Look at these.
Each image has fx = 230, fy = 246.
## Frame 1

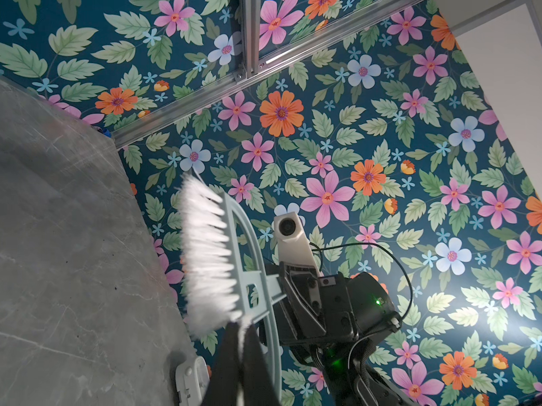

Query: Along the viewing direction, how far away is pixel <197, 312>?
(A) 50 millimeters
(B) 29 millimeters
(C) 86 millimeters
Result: C
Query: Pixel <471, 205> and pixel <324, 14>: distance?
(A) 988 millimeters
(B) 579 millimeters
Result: B
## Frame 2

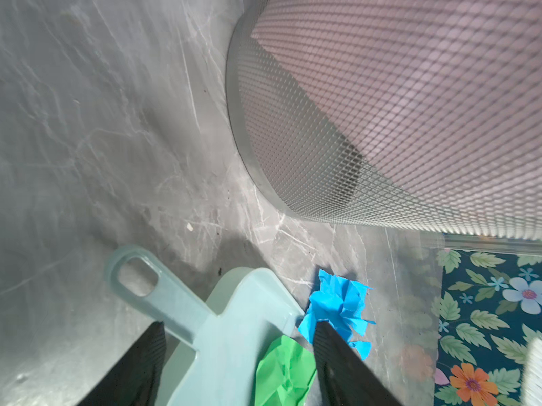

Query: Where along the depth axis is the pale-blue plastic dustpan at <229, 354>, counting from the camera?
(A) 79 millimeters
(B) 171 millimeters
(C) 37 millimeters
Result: B
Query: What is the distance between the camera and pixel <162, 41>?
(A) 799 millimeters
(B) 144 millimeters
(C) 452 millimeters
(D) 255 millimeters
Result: B
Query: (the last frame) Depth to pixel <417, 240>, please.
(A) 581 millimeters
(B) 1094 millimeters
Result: A
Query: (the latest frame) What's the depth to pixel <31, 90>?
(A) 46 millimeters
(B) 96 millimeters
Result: B
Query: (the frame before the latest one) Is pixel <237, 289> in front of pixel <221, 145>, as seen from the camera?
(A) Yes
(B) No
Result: A
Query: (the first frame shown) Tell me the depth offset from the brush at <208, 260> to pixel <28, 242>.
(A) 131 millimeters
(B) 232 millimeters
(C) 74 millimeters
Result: A
